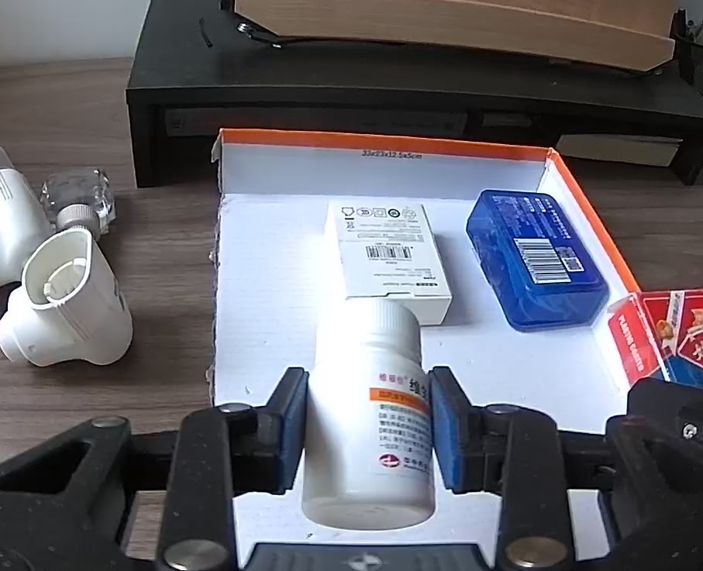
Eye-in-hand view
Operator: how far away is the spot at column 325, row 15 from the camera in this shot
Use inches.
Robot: Roughly 14.5 inches
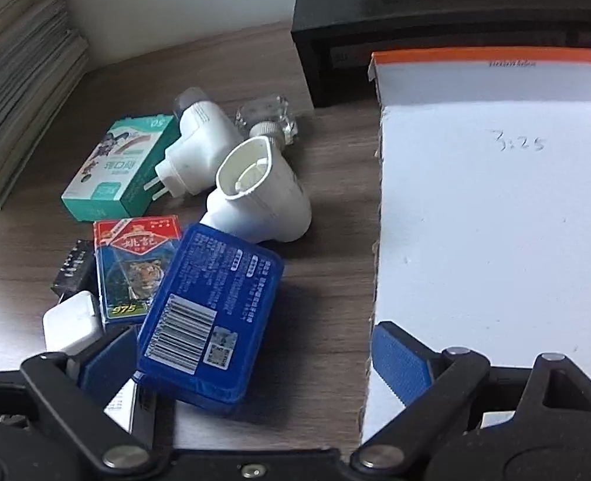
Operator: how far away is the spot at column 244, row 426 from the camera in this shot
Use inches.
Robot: Roughly 8.1 inches
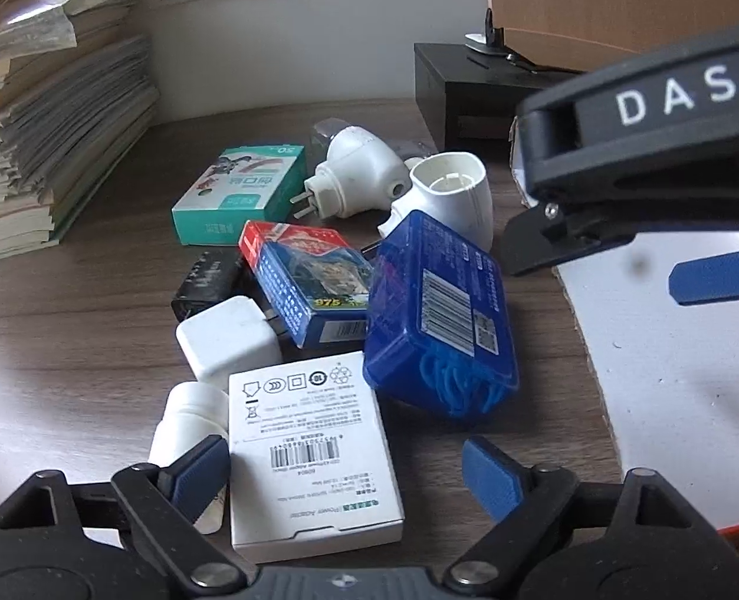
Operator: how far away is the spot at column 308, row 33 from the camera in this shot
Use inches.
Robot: Roughly 18.7 inches
